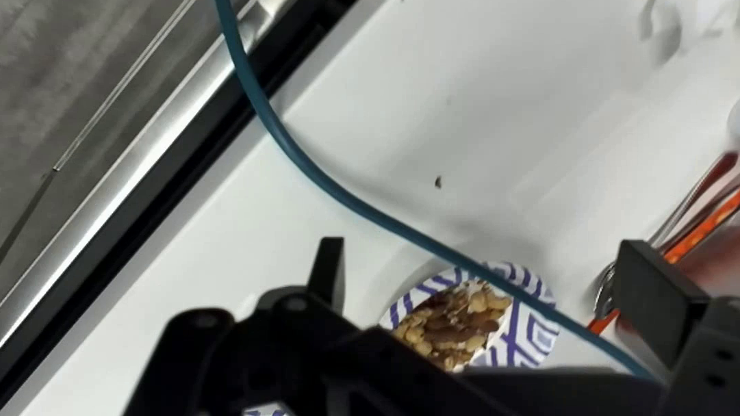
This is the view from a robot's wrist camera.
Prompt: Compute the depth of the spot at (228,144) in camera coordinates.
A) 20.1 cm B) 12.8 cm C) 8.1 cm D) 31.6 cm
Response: D

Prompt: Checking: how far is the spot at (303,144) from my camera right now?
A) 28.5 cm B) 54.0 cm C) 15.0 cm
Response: A

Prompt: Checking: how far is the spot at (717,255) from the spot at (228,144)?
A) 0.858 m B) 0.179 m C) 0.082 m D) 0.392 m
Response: D

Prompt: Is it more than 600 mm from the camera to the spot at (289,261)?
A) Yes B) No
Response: B

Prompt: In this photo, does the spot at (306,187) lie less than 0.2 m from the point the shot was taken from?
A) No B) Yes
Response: A

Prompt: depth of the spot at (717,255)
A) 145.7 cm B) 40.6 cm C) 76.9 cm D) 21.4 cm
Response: B

